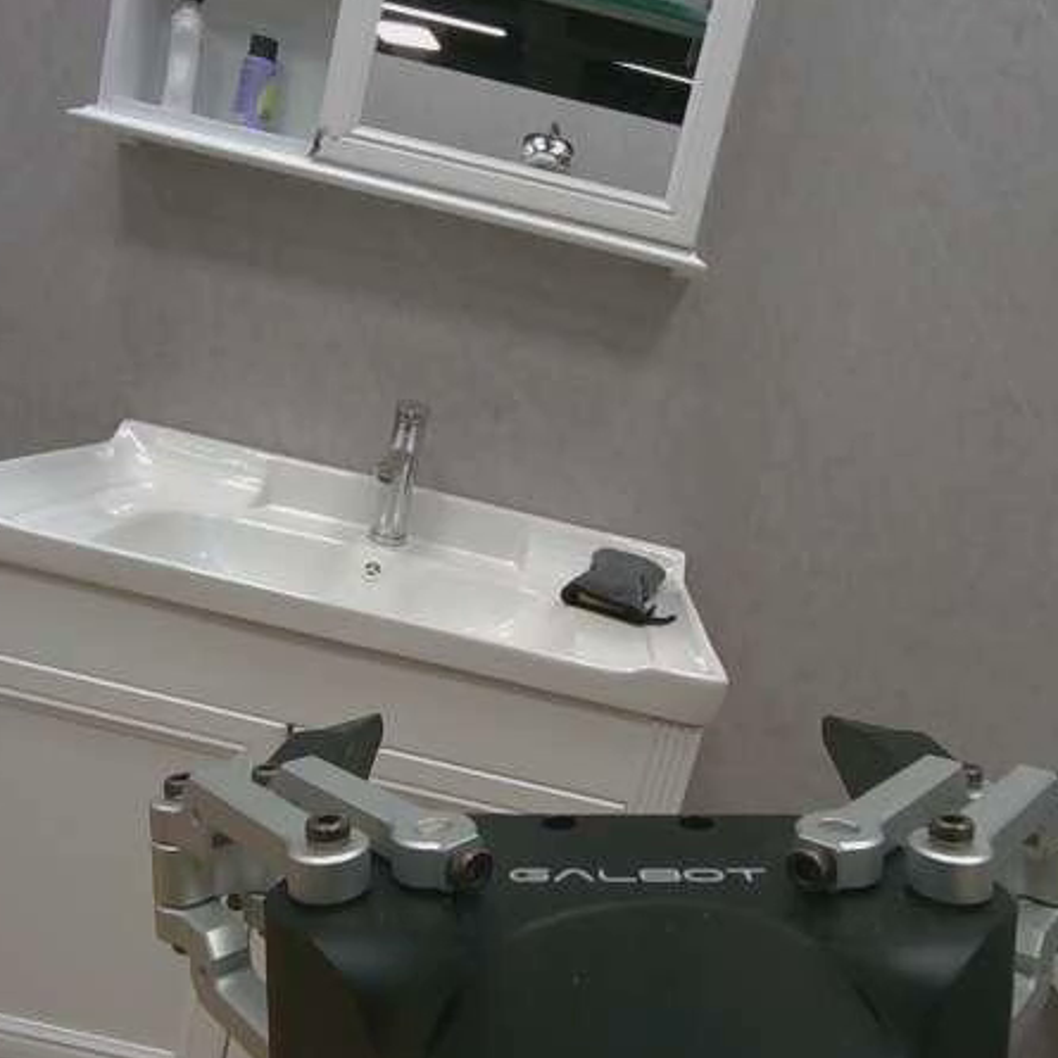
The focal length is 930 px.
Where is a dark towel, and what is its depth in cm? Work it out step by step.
Pixel: (619, 581)
Endpoints: (583, 572), (669, 600)
Span in the image = √((669 − 583)² + (600 − 572)²) = 90 px
True span ≈ 12.1 cm
Depth = focal length × true span ÷ span in the image = 930 × 12.1 ÷ 90 = 125.0 cm
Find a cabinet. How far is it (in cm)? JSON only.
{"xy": [353, 63], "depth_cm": 111.5}
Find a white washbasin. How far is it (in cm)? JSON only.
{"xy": [27, 512], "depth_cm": 94.4}
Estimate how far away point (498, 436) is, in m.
1.30
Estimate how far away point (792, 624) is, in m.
1.34
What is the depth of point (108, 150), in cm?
124.4
